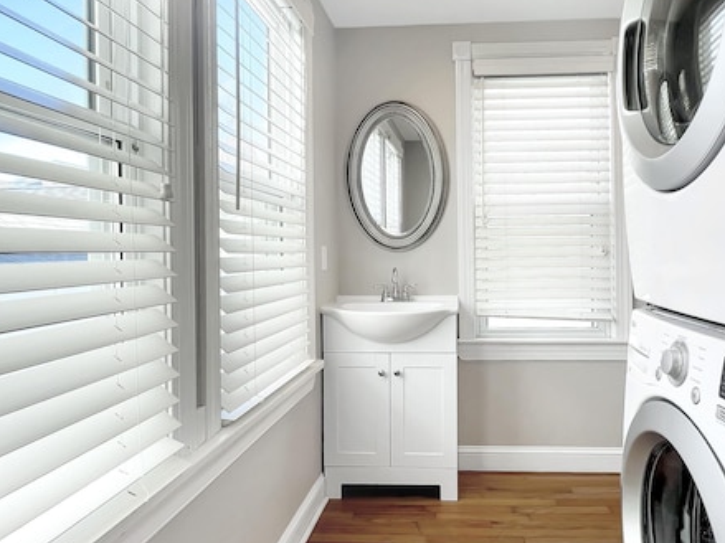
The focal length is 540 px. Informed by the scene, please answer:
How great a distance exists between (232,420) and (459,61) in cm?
209

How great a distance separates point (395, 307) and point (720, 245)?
2.03m

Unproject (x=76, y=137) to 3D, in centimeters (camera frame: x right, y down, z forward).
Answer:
(-48, -23, 97)

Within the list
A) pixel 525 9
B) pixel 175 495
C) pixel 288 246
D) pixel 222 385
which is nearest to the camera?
pixel 175 495

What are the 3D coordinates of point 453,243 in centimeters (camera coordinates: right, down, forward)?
(48, -15, 278)

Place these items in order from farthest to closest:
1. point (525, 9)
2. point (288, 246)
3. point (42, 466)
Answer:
1. point (525, 9)
2. point (288, 246)
3. point (42, 466)

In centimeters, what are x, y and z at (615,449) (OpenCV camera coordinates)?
(130, 91, 263)

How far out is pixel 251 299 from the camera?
5.54 ft

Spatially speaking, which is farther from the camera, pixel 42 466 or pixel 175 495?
pixel 175 495

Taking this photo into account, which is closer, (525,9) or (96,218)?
(96,218)

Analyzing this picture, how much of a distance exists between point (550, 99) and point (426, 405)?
5.47 feet

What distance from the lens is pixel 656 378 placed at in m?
0.88

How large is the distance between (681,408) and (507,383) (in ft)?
6.60

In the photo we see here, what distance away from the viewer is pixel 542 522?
7.18ft

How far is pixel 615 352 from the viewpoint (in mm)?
2631

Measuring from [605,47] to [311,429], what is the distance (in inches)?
91.9

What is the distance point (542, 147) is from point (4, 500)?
8.34ft

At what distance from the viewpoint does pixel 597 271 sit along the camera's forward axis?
2.66 m

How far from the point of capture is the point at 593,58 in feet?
8.55

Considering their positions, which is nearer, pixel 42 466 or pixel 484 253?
pixel 42 466

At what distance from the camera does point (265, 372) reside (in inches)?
70.5

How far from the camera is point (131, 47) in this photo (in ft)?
3.91

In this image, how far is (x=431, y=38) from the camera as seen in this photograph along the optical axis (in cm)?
275
